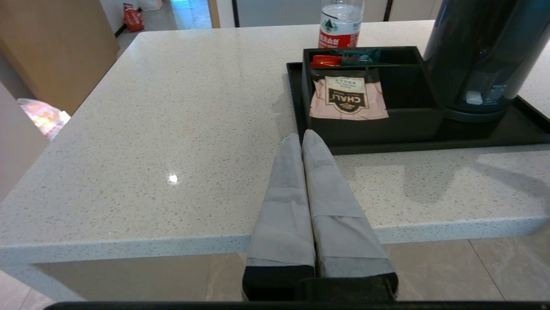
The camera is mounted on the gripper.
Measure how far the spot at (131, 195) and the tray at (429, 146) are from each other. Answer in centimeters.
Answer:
Roughly 37.8 cm
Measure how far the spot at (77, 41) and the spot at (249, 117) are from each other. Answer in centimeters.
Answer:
Roughly 194.7 cm
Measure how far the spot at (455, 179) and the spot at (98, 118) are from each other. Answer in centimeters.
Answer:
Roughly 51.3 cm
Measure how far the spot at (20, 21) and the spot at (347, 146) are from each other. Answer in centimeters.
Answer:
Roughly 179.6 cm
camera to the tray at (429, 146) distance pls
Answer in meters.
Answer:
Roughly 0.366 m
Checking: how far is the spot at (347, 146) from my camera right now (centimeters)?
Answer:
Roughly 35.7 cm
